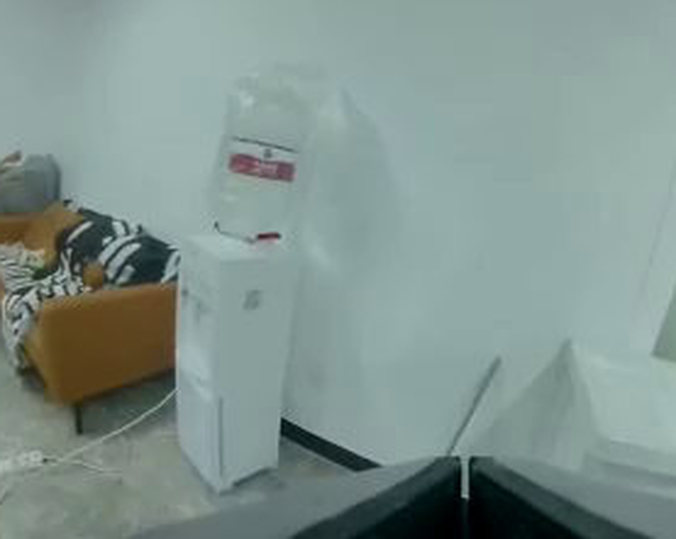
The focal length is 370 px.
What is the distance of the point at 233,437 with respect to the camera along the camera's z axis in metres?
1.25

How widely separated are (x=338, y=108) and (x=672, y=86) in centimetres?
109.3

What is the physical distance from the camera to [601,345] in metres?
0.88

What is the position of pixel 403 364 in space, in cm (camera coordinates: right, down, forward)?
(21.7, 33.2, 124.6)

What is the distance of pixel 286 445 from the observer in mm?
1559

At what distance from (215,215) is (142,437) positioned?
3.210 ft

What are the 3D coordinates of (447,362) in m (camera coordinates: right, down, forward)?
(0.350, 0.311, 1.157)

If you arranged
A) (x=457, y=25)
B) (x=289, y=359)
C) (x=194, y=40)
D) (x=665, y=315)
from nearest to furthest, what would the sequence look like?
(x=665, y=315), (x=457, y=25), (x=289, y=359), (x=194, y=40)

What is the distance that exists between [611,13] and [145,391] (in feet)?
7.83

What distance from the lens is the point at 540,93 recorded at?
90.6cm

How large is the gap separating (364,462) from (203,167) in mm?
1434

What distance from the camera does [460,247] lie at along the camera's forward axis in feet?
3.58

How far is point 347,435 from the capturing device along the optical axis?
1421 millimetres

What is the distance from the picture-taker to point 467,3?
3.256ft

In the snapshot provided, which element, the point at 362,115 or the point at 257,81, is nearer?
the point at 257,81

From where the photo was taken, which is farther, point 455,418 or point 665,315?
point 455,418

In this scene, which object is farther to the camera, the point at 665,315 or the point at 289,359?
the point at 289,359

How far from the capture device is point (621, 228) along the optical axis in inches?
32.34

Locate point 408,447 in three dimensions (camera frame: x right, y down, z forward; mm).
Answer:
(233, 666, 1281)

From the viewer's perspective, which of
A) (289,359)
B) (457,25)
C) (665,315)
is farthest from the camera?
(289,359)

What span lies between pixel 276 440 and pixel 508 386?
89.5 centimetres

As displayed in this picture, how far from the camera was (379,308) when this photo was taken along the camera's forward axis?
127.0cm

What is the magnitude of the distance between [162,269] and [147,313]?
0.24 meters
